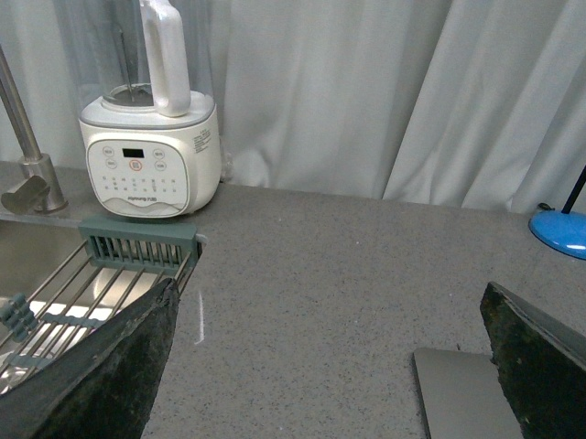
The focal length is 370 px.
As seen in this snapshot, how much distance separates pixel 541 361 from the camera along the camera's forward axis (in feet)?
0.25

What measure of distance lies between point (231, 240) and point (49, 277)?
0.28 meters

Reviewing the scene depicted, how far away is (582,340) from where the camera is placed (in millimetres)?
74

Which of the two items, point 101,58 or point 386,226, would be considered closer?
point 101,58

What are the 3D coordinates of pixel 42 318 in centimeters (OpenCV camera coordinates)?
(-36.3, 13.7, 52.5)

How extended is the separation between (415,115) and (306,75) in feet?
0.67

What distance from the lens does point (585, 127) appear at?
632 mm

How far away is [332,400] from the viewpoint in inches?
14.80

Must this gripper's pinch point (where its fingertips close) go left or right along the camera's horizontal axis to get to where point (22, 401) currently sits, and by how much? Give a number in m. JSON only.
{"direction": "left", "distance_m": 0.054}

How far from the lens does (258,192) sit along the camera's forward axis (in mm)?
730

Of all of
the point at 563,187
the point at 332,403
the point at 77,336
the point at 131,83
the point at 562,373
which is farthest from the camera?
the point at 563,187

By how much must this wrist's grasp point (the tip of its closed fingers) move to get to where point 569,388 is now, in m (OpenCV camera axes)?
(0.044, 0.014, -0.031)

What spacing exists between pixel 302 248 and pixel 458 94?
383 millimetres

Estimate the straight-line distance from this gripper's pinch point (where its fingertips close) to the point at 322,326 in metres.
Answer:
0.37

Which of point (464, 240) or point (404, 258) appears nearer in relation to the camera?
point (404, 258)

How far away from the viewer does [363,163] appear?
695 mm

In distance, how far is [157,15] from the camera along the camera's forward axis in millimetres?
466

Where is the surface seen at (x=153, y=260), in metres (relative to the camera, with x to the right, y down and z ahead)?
(-0.242, 0.062, 0.631)

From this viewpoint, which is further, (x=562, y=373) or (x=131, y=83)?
(x=131, y=83)

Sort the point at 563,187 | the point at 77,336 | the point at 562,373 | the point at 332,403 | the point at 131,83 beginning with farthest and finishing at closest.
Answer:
1. the point at 563,187
2. the point at 131,83
3. the point at 77,336
4. the point at 332,403
5. the point at 562,373

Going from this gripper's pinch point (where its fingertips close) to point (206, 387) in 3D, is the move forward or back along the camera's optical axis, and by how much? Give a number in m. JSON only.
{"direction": "forward", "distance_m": 0.277}

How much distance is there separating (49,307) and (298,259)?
382mm

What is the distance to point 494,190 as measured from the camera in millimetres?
700

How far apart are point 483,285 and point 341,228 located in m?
0.24

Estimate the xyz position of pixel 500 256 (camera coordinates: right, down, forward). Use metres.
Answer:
(0.346, 0.053, 0.604)

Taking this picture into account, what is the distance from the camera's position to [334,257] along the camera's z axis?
0.57 meters

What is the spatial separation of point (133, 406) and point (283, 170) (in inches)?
26.68
